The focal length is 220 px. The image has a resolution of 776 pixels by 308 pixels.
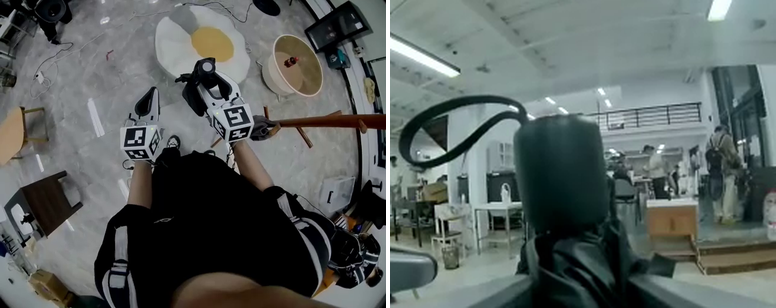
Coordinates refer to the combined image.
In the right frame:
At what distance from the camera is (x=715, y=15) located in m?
1.689

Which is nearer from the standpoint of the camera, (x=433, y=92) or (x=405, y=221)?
(x=433, y=92)

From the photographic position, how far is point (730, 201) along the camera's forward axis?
9.160 ft

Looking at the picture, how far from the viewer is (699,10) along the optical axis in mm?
2077

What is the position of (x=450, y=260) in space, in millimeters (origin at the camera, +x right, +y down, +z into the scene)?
(-1825, 1448, 2510)

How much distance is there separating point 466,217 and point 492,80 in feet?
7.877

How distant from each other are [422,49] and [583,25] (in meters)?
1.870

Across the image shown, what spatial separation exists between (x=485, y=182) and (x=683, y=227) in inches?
131.29

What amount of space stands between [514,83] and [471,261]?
298.2cm

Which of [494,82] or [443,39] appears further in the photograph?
[494,82]

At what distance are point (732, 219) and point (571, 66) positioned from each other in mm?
3468

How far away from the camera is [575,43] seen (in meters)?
2.818

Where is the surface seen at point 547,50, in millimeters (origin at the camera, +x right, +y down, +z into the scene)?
(-510, -1484, 2935)

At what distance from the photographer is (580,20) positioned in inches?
92.86

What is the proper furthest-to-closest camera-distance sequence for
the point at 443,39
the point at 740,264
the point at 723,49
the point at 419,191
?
the point at 419,191, the point at 723,49, the point at 443,39, the point at 740,264

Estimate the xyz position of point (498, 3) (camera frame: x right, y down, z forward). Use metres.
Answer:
(-0.871, -1.574, 1.928)

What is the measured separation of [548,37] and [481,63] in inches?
45.29

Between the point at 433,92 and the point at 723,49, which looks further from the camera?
the point at 433,92

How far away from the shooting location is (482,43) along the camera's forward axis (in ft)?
8.288

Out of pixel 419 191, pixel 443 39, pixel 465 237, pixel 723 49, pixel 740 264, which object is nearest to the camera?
pixel 740 264

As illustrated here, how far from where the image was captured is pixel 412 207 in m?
3.916

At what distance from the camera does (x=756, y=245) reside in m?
2.082

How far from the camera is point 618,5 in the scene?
6.922 ft
